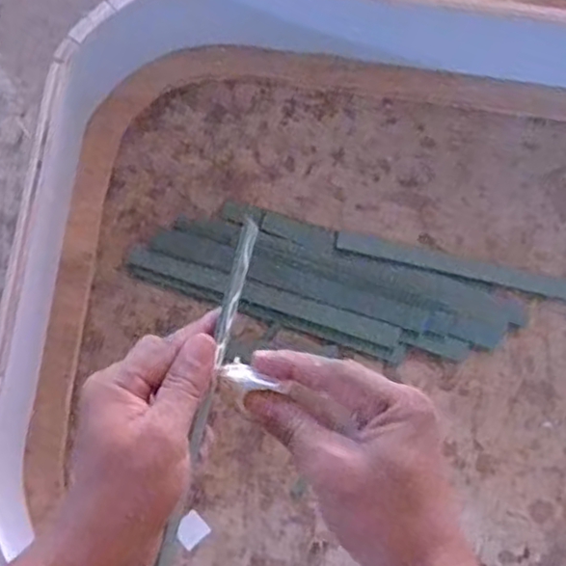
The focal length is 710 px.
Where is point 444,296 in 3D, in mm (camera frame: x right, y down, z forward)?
(143, 12, 637)

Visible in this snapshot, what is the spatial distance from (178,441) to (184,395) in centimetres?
2.6

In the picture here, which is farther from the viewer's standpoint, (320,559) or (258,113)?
(258,113)

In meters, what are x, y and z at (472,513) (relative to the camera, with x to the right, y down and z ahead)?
(0.159, 0.193, 0.589)

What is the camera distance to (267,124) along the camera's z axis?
2.211ft

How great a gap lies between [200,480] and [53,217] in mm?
248

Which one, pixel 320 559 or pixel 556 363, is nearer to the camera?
pixel 320 559

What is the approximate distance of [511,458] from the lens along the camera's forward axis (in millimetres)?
603

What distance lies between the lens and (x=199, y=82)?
681mm

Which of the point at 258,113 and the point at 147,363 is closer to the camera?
the point at 147,363

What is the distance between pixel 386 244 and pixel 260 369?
0.929ft

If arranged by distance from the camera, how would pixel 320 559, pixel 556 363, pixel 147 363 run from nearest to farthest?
pixel 147 363, pixel 320 559, pixel 556 363

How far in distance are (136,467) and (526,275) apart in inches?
16.70

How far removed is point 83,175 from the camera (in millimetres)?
635

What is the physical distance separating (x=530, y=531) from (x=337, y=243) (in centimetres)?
29.3

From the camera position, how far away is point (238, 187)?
0.656 m

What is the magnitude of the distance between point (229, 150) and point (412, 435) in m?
0.385

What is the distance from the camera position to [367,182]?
0.666 m

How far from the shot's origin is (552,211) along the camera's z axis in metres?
0.668

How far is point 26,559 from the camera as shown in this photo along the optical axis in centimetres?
34.7

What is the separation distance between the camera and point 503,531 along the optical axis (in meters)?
0.585

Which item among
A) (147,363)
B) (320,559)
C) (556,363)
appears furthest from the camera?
(556,363)

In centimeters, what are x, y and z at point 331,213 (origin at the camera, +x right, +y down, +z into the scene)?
(4.3, -6.2, 65.0)
